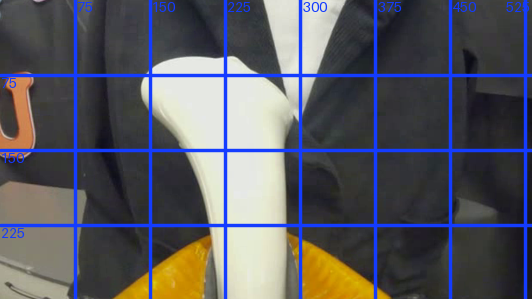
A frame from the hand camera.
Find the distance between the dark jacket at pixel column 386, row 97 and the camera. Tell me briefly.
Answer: Roughly 23.7 cm.
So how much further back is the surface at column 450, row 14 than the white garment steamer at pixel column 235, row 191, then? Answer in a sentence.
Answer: My estimate is 11.3 cm.
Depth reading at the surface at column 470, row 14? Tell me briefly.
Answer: 55.7 cm or so.
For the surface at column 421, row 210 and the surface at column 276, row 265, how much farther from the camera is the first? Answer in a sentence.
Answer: The surface at column 421, row 210 is 14.4 cm farther back.
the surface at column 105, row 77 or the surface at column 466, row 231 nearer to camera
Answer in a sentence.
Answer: The surface at column 105, row 77 is nearer the lens.
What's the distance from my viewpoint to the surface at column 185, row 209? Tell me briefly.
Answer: Depth: 22.4 cm.
